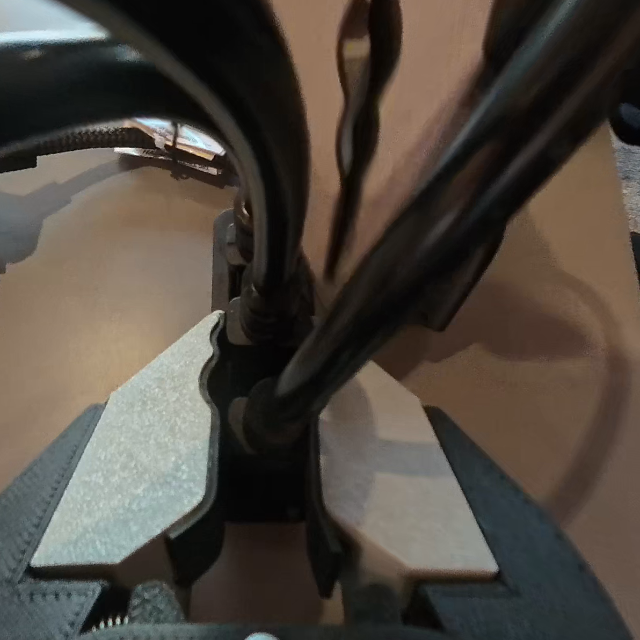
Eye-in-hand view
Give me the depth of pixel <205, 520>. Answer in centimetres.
6.6 cm from the camera.

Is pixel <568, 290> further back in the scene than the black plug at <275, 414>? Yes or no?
yes

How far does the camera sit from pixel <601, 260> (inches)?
I'd estimate 8.6 in.

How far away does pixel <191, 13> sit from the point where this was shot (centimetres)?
Its depth is about 4.0 cm.

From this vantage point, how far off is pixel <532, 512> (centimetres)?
Around 7.4 cm.

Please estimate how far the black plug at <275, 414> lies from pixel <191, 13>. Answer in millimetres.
About 58 mm.

